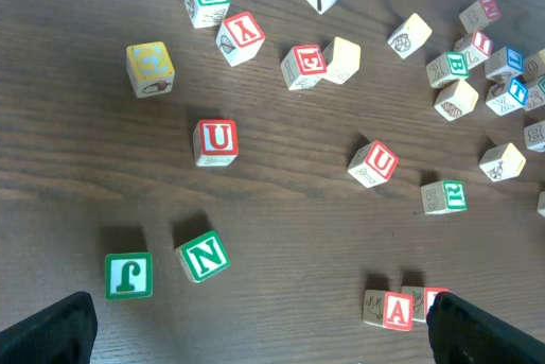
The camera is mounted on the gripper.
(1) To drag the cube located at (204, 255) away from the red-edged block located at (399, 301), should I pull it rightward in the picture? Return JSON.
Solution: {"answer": "no"}
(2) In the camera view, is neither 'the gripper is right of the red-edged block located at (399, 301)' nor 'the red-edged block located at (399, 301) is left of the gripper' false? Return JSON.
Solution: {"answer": "no"}
